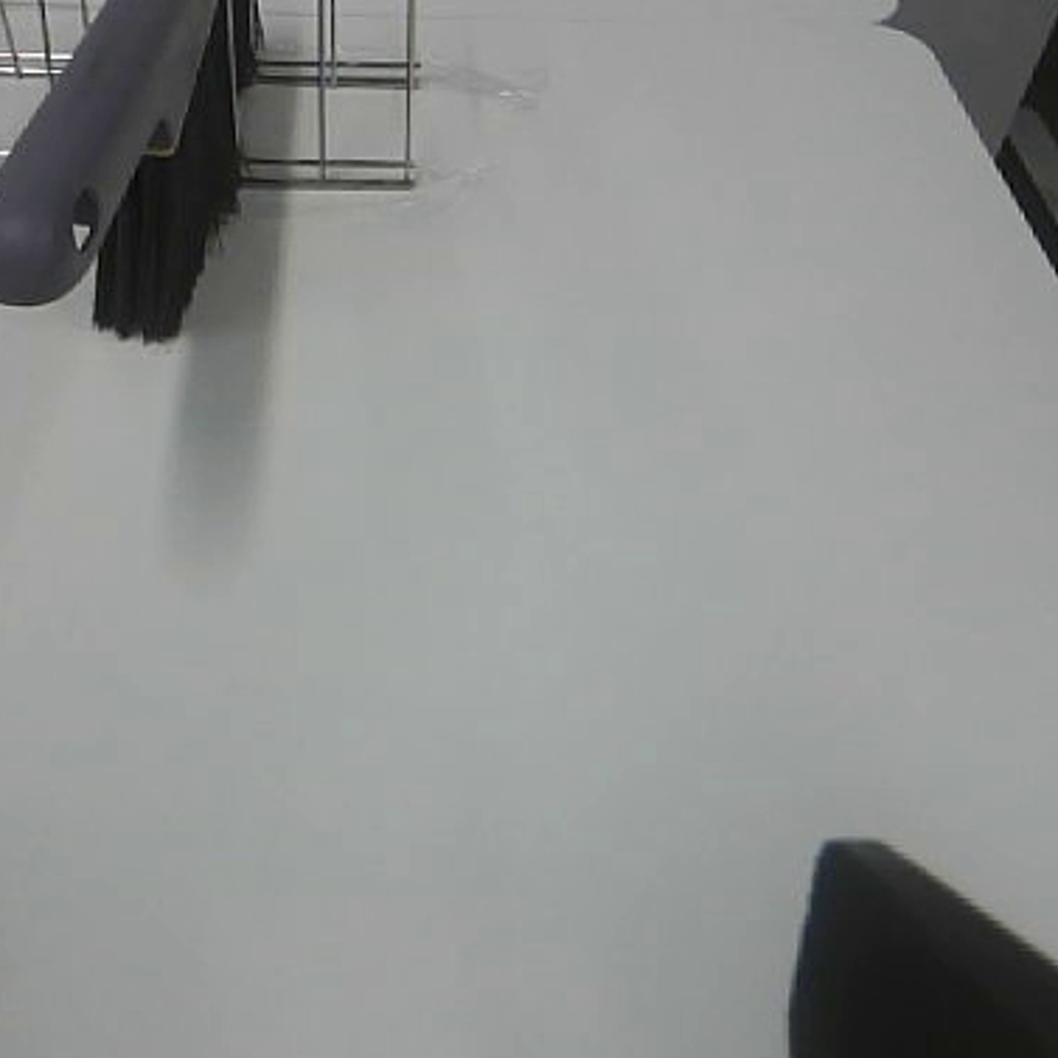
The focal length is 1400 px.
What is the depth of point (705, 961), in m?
0.374
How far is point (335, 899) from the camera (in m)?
0.382
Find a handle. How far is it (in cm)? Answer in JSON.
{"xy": [116, 108], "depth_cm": 40.6}
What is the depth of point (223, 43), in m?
0.565
